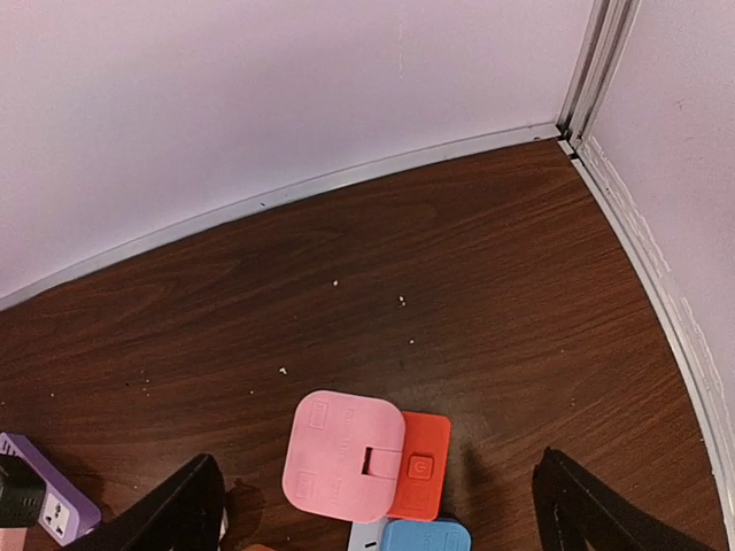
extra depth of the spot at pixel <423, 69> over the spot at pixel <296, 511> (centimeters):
5.5
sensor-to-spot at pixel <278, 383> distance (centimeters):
29.9
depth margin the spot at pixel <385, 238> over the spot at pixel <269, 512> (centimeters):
9.1
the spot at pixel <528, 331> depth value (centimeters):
29.6
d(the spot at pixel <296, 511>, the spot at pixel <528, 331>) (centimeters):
23.1
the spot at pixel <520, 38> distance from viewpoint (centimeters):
29.5
